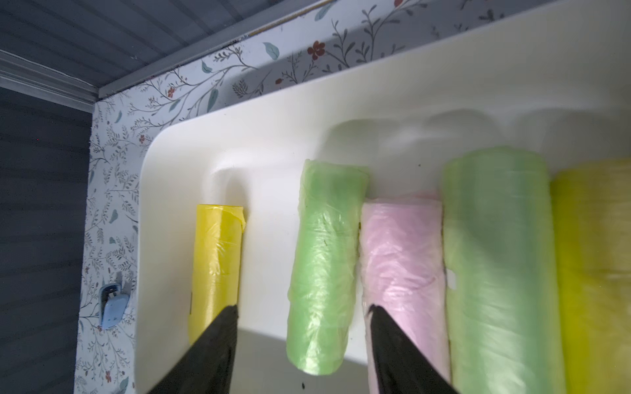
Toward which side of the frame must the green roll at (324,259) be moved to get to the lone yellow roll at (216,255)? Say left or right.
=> Left
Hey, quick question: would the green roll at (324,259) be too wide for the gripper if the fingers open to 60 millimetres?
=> Nope
